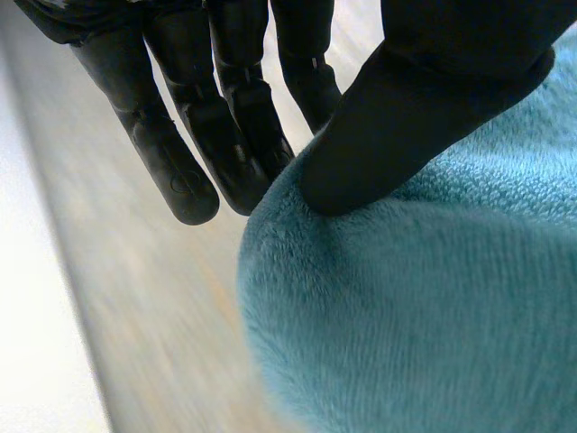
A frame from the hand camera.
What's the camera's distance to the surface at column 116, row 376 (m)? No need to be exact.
0.53
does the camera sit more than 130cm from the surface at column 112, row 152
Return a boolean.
False
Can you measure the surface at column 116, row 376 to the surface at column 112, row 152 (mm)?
407
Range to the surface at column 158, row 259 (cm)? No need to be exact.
59
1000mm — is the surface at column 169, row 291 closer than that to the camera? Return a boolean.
True
